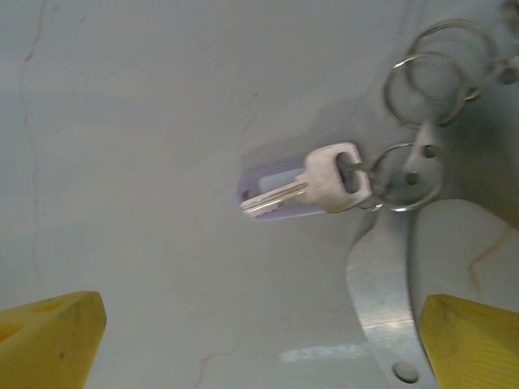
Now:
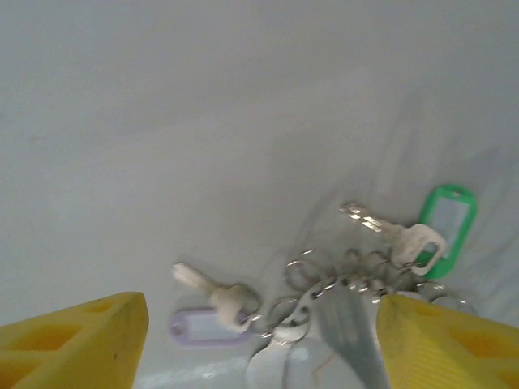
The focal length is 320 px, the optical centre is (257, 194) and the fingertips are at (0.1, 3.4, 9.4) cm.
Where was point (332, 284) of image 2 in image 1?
[476, 91]
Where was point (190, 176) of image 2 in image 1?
out of view
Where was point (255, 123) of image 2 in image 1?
out of view
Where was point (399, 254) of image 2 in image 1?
out of view
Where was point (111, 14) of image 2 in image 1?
out of view
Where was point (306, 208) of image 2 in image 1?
out of view
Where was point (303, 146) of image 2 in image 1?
out of view
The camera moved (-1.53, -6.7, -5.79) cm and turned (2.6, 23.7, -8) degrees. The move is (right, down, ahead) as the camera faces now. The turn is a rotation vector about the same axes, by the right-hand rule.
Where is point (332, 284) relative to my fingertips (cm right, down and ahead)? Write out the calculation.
Same point in image 1: (476, 91)
Lens distortion: small
With the camera's turn undone = (476, 91) rotated by (-2.6, -23.7, 8) degrees = (325, 140)
Disparity in y = 140 - 284 = -144 px
Pixels from centre = 140 - 194 = -54 px
Depth = (focal length * move down - pixels from centre * move ahead) / disparity = (320 * (-6.7) - (-54) * (-5.79)) / (-144) = (-2144 - 312.66) / (-144) = -2456.66 / (-144) = 17.1 cm
Right of the camera = (x - centre x) * depth / focal length = (332 - 257) * 17.1 / 320 = 4.0 cm
Down from the camera = (y - centre y) * depth / focal length = (284 - 194) * 17.1 / 320 = 4.8 cm
From the fingertips = (right, down, depth) - fingertips = (4.0, 4.8, 17.1) - (0.1, 3.4, 9.4) = (3.9, 1.4, 7.7) cm
Between the fingers? no
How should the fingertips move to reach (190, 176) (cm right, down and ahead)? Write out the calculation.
Same point in image 1: out of view, so can't triangulate
Estimated depth ~ 17.1 cm
Right of the camera = (x - centre x) * depth / focal length = (190 - 257) * 17.1 / 320 = -3.6 cm
Down from the camera = (y - centre y) * depth / focal length = (176 - 194) * 17.1 / 320 = -1.0 cm
From the fingertips = (right, down, depth) - fingertips = (-3.6, -1.0, 17.1) - (0.1, 3.4, 9.4) = (-3.7, -4.4, 7.7) cm
Between the fingers? no
